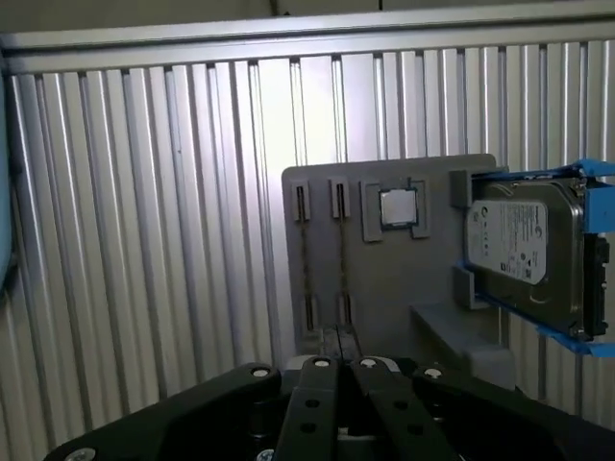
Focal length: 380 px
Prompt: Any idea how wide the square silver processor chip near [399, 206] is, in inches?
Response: 1.3 in

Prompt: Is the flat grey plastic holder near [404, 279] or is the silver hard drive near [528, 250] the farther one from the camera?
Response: the flat grey plastic holder

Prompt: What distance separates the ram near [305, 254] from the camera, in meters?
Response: 0.364 m

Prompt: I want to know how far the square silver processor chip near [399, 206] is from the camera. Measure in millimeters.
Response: 351 mm

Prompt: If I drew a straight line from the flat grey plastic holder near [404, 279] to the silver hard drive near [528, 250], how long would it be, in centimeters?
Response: 12.6 cm

